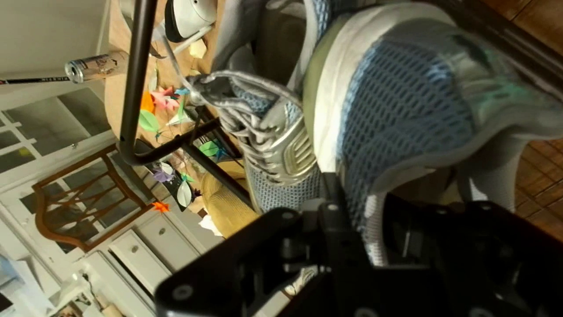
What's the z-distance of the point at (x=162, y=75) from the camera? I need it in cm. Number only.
84.7
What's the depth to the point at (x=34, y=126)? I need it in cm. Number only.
192.0
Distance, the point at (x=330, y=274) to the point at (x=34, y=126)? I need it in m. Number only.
2.379
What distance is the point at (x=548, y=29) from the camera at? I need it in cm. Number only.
43.3
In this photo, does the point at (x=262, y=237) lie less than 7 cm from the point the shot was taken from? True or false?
false
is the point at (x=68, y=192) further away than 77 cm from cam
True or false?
true
